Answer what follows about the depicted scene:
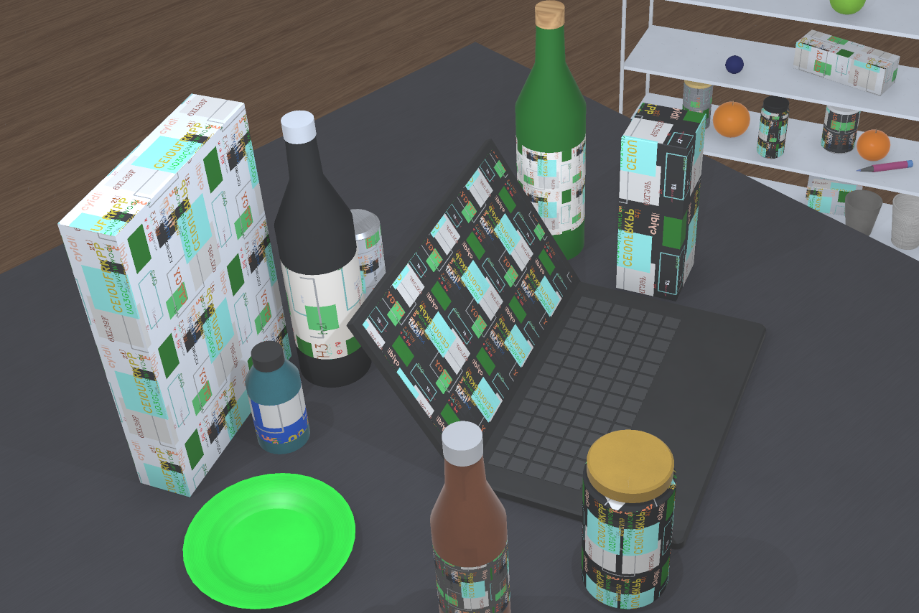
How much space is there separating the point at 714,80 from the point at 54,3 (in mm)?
2310

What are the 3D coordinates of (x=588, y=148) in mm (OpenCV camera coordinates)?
(165, -202, 1628)

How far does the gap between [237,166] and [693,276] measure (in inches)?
21.25

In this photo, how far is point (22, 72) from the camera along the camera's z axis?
3.741 m

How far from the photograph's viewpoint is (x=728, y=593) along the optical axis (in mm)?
1095

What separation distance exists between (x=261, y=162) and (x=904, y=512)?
904 millimetres

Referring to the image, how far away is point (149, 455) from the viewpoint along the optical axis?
119.1 cm

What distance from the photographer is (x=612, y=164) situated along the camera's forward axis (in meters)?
1.598

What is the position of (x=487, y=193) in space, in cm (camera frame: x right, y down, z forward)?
(2.8, -11.7, 131.0)

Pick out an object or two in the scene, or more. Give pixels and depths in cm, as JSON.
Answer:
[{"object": "bottle", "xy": [553, 134], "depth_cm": 134.3}, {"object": "box", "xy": [659, 199], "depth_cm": 131.5}]

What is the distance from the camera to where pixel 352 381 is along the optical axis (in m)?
1.319

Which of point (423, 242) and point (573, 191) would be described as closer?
point (423, 242)

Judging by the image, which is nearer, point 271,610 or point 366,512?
point 271,610

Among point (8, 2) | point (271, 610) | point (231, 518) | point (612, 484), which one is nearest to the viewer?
point (612, 484)

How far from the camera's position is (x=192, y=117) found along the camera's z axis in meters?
1.139

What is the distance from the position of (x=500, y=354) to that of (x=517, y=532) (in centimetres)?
19.6

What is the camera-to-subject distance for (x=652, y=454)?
101.8 centimetres

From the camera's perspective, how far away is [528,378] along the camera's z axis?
129.4 centimetres
